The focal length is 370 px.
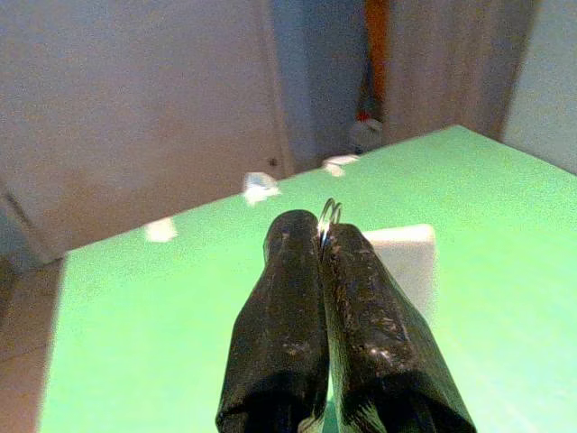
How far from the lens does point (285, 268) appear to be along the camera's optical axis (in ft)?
0.229

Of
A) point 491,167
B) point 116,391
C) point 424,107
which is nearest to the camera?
point 116,391

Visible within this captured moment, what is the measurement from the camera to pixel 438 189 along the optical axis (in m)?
0.464

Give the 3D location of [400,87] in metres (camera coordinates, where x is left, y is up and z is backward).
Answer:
(-0.286, 0.317, -0.930)

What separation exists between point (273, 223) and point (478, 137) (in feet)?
1.847

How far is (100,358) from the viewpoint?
326 millimetres

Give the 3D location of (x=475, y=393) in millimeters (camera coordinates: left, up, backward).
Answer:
(-133, -129, -260)

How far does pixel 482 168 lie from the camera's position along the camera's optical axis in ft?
1.615

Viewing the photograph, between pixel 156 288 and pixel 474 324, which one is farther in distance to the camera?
pixel 156 288

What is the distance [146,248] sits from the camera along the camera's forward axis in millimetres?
439

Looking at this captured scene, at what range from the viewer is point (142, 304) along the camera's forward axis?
370 mm

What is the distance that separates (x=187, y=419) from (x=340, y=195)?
1.005 feet

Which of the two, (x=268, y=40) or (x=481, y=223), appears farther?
(x=268, y=40)

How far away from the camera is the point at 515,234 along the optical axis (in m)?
0.384

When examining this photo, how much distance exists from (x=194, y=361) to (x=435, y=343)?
0.289 metres

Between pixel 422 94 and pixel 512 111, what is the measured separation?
380 mm

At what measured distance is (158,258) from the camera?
1.387ft
